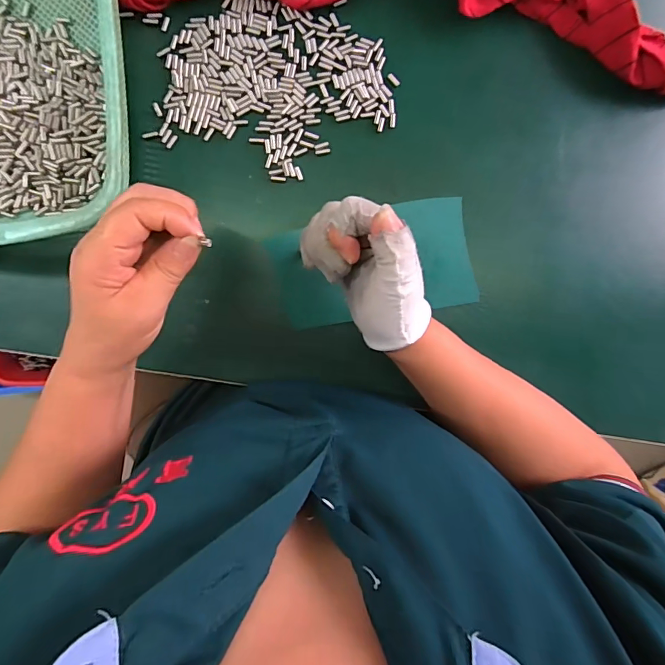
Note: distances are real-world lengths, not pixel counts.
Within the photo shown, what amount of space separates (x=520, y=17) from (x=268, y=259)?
0.328m

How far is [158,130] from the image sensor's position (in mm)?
386

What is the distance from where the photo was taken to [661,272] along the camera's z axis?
412mm

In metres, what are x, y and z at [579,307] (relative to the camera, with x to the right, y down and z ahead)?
(0.243, -0.027, 0.419)

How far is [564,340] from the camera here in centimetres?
42.5

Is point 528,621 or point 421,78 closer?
point 528,621

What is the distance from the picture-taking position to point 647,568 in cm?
25.0

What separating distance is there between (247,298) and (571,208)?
32.2 centimetres

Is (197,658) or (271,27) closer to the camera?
(197,658)

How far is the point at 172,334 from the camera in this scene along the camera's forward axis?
0.404 metres

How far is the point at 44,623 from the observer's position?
203mm

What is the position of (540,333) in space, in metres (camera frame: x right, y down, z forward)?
(0.201, -0.002, 0.417)

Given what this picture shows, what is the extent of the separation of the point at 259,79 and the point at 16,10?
0.219 m

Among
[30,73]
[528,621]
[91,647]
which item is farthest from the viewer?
[30,73]

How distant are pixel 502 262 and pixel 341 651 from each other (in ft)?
1.081

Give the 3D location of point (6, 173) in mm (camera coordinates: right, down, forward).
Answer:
(-275, -138, 372)

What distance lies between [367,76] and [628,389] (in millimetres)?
405

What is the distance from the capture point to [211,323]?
0.409 meters

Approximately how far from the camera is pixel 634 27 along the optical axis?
1.101 ft

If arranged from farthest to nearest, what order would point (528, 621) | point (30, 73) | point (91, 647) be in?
point (30, 73)
point (528, 621)
point (91, 647)

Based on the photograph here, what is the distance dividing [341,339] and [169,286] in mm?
175

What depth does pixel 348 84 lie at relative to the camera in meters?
0.383
